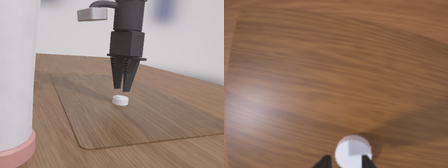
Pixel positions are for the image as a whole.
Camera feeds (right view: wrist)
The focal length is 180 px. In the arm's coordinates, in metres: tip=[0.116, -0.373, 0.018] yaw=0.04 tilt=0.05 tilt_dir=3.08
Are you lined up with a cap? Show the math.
Cap: at (352, 152)
Where the gripper would land: (348, 152)
Offset right in the image ≈ 0.005 m
Offset up in the image ≈ 0.000 m
Image right, in the arm's axes = (cos(yaw), sin(yaw)) = (cos(0.04), sin(0.04)) = (0.999, 0.040)
Image up, in the arm's axes = (-sin(yaw), cos(yaw)) = (-0.040, 0.999)
Move = offset right × image right + offset up × image up = 0.005 × (0.999, 0.040) + 0.000 × (-0.040, 0.999) = (0.005, 0.000) m
New position = tip + move = (0.116, -0.373) + (0.005, 0.000) = (0.121, -0.373) m
Length of the move = √(0.005² + 0.000²) = 0.005 m
Lined up (within 0.02 m)? 0.005 < 0.02, so yes
